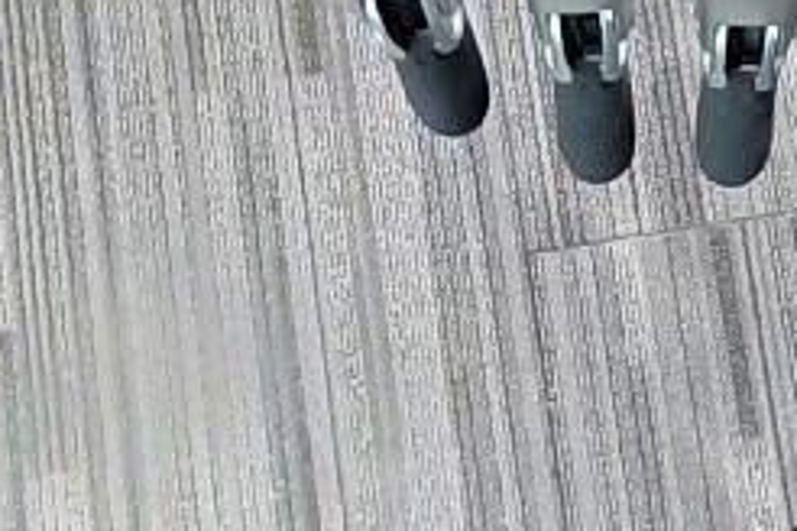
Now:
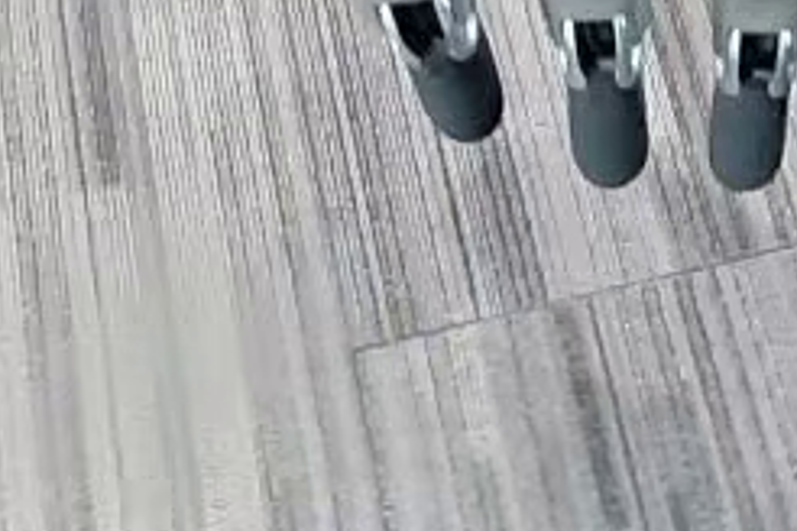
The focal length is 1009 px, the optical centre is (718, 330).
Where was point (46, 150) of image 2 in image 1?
[254, 32]
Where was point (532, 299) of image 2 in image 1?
[691, 218]
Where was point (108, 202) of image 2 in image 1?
[311, 90]
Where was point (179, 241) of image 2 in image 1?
[373, 133]
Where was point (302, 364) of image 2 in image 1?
[481, 260]
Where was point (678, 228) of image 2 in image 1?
out of view
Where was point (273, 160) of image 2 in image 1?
hidden
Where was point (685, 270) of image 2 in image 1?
out of view
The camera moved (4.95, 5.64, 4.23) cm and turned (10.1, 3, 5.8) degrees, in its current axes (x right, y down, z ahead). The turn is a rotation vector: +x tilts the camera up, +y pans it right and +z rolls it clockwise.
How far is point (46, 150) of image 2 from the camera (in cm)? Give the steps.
Same point in image 1: (254, 32)
Lens distortion: small
Corrected for the turn = (254, 32) rotated by (-10.1, -3, -5.8) degrees = (185, 262)
Shift in x = 185 − 46 = 139 px
Pixels from centre = 185 − 718 = -533 px
Depth = (focal length × move right − pixels from centre × move ahead) / shift = (1009 × 4.95 − (-533) × 4.23) / 139 = (4994.55 − (-2254.59)) / 139 = 7249.14 / 139 = 52.2 cm
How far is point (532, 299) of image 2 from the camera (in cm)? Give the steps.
Same point in image 1: (691, 218)
Lens distortion: small
Corrected for the turn = (691, 218) rotated by (-10.1, -3, -5.8) degrees = (636, 402)
Shift in x = 636 − 532 = 104 px
Pixels from centre = 636 − 718 = -82 px
Depth = (focal length × move right − pixels from centre × move ahead) / shift = (1009 × 4.95 − (-82) × 4.23) / 104 = (4994.55 − (-346.86)) / 104 = 5341.41 / 104 = 51.4 cm
